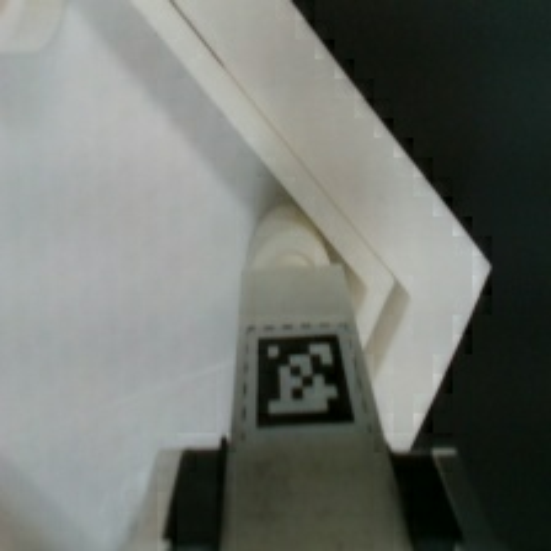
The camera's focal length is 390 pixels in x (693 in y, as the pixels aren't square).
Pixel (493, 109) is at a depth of 14.9 cm.
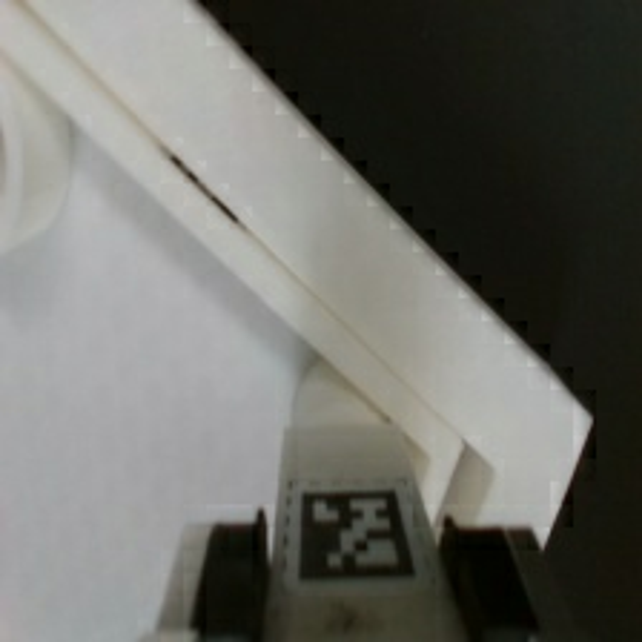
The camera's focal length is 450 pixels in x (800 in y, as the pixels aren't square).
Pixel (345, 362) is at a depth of 12.3 cm.
